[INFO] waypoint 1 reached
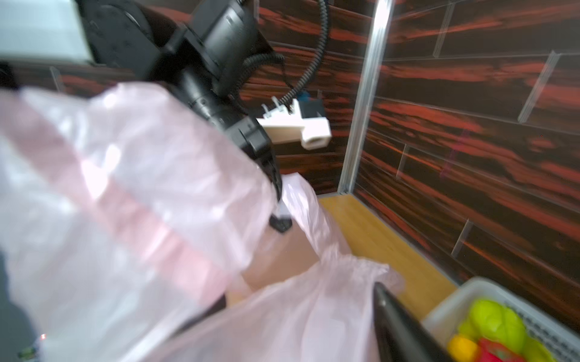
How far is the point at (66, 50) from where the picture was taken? Seen from the camera, the point at (66, 50) lies at a depth of 204 millimeters.
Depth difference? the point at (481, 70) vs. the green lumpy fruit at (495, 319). The depth of the point at (481, 70) exceeds that of the green lumpy fruit at (495, 319) by 142 millimeters.
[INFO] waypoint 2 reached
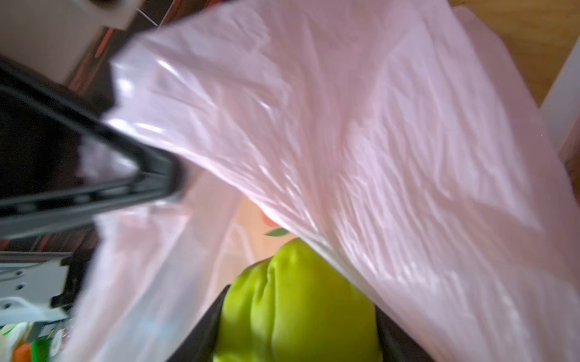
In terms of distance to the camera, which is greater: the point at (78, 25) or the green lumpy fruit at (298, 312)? Between the point at (78, 25) and the green lumpy fruit at (298, 312), the object deeper in the scene is the point at (78, 25).
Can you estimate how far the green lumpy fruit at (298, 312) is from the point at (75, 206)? The distance separating the point at (75, 206) and the green lumpy fruit at (298, 312) is roughly 92 millimeters.
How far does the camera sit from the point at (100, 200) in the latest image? Looking through the camera, the point at (100, 200) in the latest image is about 79 millimeters away.
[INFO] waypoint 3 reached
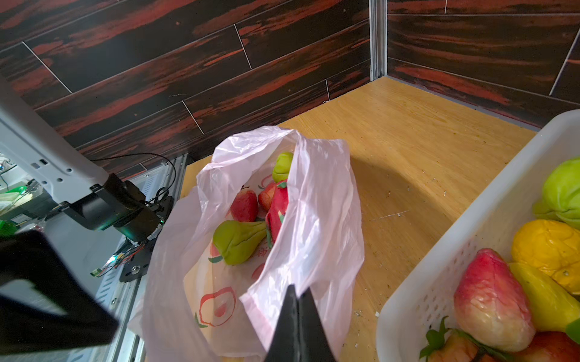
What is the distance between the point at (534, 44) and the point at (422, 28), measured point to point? A string stretched from the point at (534, 44) to the point at (422, 28) would measure 246 millimeters.
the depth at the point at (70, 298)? The depth of the point at (70, 298) is 105 millimeters.
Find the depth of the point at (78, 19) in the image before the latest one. The z-distance from the camera to the point at (78, 19) in the image before the latest one is 373 millimeters.
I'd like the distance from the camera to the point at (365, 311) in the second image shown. From where the picture was taken, the point at (365, 311) in the second image shown is about 72 millimeters away.
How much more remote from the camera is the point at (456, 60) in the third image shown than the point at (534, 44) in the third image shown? The depth gap between the point at (534, 44) in the third image shown and the farther point at (456, 60) in the third image shown is 134 millimeters.
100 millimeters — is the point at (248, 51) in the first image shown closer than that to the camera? no
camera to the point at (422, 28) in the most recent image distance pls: The camera depth at the point at (422, 28) in the most recent image is 514 millimeters.
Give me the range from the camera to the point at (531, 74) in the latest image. The point at (531, 74) in the latest image has a depth from the camera of 352 millimeters.
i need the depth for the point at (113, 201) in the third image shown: The point at (113, 201) in the third image shown is at a depth of 357 millimeters.
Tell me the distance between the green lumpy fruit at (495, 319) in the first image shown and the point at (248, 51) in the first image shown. The actual distance between the green lumpy fruit at (495, 319) in the first image shown and the point at (248, 51) in the first image shown is close to 487 millimeters.
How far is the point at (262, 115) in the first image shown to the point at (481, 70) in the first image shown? Going straight from the point at (262, 115) in the first image shown to the point at (481, 70) in the first image shown covers 520 millimeters.
